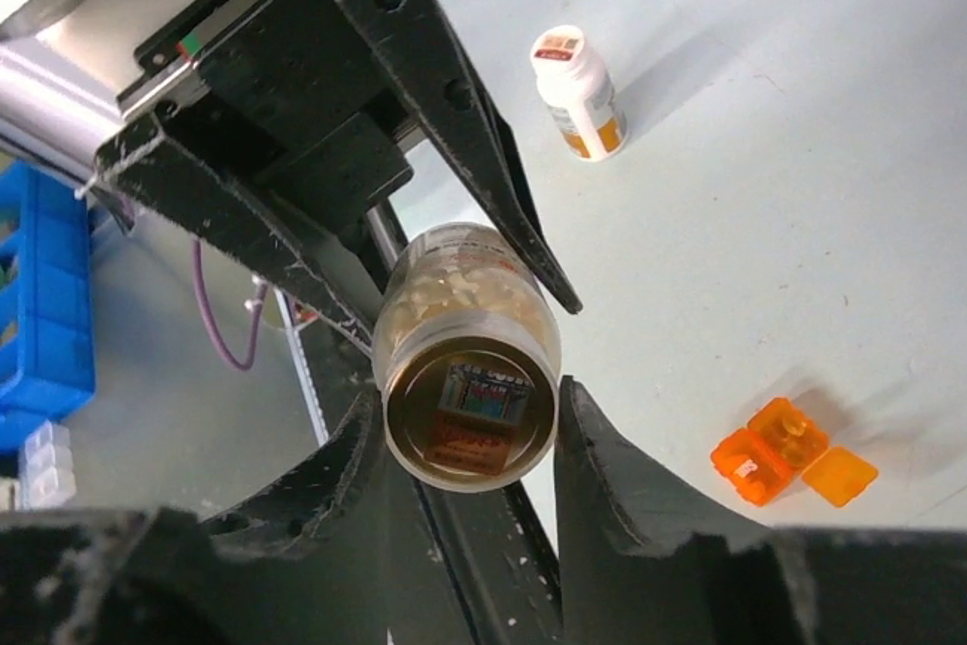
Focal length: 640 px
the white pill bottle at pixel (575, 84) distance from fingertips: 35.3 cm
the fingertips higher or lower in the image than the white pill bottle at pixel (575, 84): lower
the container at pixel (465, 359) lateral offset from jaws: left by 0.3 cm
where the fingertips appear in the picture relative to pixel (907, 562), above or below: above
